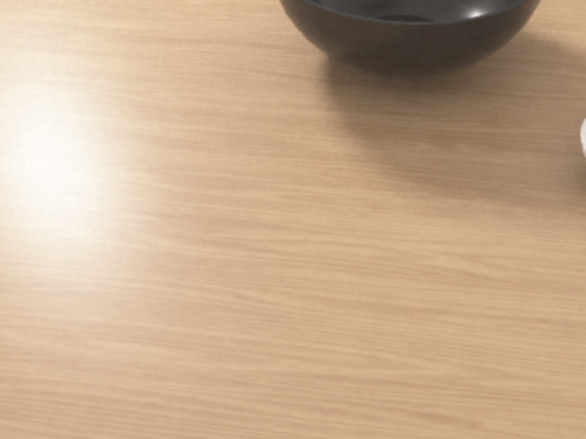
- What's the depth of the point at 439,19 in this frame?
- Roughly 67.4 cm.
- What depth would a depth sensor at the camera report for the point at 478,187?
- Roughly 53.5 cm.
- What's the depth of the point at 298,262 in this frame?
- Roughly 49.1 cm.
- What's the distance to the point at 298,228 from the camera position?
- Roughly 51.2 cm.
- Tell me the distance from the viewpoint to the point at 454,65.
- Roughly 57.5 cm.
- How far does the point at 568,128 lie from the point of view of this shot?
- Roughly 57.6 cm.
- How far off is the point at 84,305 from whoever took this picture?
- Roughly 47.3 cm.
